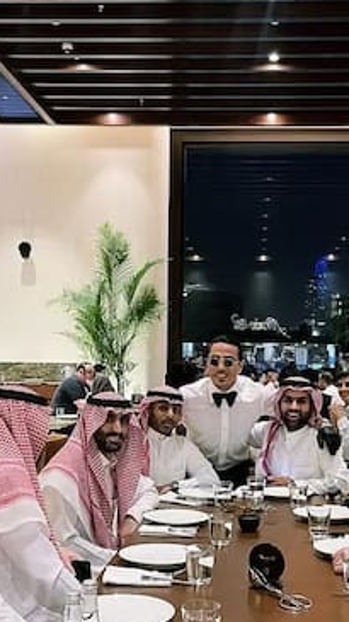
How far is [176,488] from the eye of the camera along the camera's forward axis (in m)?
4.04

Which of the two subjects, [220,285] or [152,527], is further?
[220,285]

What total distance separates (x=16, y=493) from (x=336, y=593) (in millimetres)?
1020

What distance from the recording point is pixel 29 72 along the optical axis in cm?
783

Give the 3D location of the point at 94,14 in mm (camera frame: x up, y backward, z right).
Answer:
(2099, -6640, -564)

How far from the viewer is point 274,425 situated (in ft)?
16.6

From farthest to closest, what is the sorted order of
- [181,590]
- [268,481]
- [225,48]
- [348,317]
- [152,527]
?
[348,317], [225,48], [268,481], [152,527], [181,590]

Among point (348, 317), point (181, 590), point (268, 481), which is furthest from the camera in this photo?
point (348, 317)

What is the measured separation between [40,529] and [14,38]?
16.9 feet

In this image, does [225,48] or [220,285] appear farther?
[220,285]

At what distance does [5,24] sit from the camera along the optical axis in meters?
6.80

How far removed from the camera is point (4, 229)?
1124cm

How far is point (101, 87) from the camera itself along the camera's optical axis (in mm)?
8388

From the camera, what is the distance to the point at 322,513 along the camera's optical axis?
2.94 meters

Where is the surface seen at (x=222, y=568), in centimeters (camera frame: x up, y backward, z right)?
(-77, -261, 14)

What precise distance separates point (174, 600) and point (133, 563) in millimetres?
384

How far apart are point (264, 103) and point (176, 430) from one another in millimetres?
4788

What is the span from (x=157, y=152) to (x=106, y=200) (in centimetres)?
84

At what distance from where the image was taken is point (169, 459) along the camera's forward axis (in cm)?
496

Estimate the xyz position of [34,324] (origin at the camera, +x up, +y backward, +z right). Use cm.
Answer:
(-18, -1110, -171)

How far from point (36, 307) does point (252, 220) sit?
286 cm

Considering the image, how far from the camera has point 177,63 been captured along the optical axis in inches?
302
